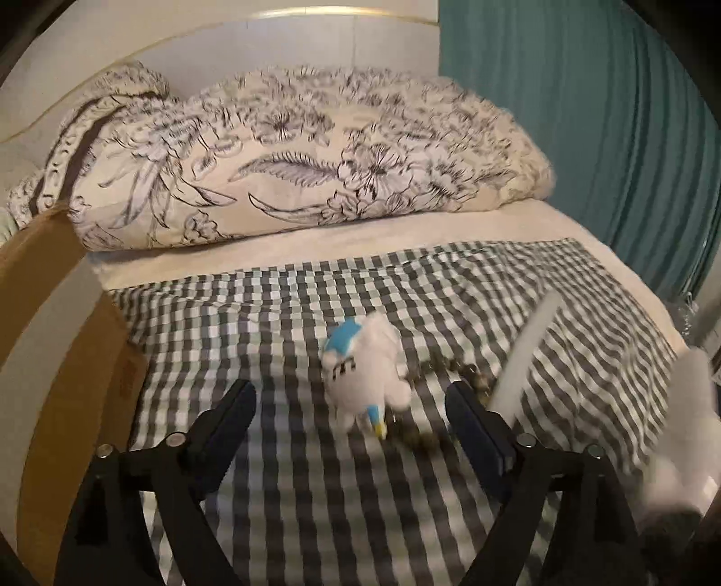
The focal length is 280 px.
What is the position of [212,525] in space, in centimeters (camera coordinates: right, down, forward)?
(-7.8, 12.2, 10.6)

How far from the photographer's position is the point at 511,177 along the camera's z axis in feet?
1.317

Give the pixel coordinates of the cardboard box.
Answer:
(68, 361)

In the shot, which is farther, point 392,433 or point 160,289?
point 160,289

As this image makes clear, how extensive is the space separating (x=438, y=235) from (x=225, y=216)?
0.273 meters

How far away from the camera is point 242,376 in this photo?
189mm

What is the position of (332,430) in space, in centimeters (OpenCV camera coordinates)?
(-1.1, 7.5, 16.1)

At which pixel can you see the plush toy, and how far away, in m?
[361,379], 0.149 m

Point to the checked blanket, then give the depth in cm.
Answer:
(316, 496), 13.2 cm

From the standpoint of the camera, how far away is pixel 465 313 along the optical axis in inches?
9.12

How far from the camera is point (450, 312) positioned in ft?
0.783

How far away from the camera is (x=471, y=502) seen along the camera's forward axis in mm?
123

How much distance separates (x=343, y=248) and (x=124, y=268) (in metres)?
0.331

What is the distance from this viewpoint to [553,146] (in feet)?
3.263

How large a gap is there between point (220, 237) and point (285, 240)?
0.086 m

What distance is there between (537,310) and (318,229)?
0.280m

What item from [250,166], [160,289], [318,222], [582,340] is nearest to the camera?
[582,340]

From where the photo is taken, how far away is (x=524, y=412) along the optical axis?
0.164 meters

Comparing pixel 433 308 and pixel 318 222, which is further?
pixel 318 222

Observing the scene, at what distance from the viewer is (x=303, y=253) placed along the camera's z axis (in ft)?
1.045
